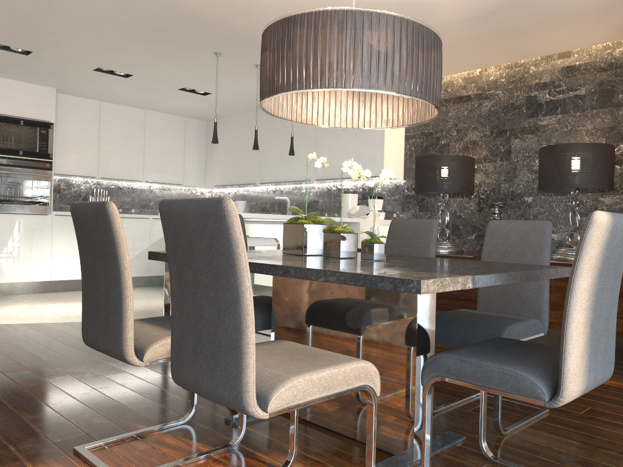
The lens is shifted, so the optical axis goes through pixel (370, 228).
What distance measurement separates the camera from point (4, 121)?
6142 mm

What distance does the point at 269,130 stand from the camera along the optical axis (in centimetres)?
724

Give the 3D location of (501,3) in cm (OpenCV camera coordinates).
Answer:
(92, -157, 376)

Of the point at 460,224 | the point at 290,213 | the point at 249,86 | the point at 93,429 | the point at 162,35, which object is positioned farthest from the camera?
the point at 290,213

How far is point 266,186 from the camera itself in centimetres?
779

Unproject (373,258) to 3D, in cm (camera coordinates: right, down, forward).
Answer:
(1, 12, 223)

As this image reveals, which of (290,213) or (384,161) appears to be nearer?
(384,161)

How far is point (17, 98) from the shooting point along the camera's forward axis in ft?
20.4

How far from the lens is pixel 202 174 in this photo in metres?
8.28

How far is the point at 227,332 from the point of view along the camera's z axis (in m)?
1.39

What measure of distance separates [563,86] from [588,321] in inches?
151

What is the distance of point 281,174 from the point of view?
277 inches

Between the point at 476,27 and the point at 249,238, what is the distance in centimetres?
242

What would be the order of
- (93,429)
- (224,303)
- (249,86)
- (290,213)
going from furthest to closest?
(290,213) > (249,86) > (93,429) > (224,303)

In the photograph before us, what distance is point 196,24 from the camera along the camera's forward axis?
14.1ft

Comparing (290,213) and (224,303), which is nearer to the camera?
(224,303)

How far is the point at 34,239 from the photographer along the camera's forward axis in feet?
20.9

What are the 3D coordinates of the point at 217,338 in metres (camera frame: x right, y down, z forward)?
(-0.40, 0.29, 1.41)

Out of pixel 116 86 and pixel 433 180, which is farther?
pixel 116 86

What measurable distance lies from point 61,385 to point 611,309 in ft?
9.14

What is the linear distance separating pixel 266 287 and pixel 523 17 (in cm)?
433

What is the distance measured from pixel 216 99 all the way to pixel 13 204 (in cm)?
266

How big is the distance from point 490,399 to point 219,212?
2.07 metres
